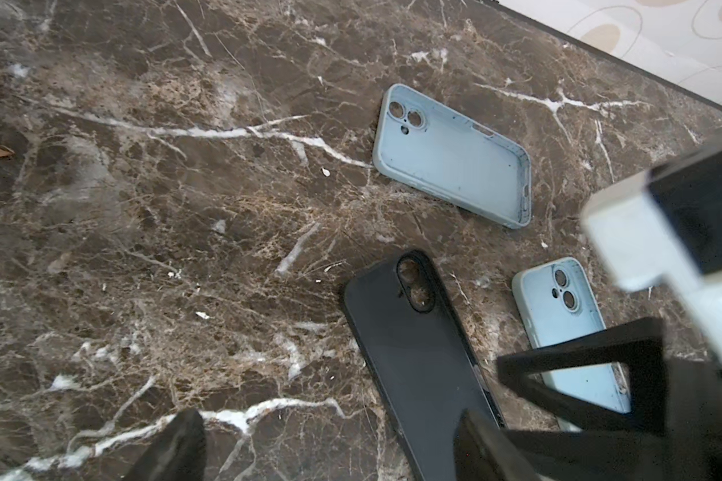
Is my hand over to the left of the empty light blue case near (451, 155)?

yep

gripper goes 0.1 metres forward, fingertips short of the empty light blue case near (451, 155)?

yep

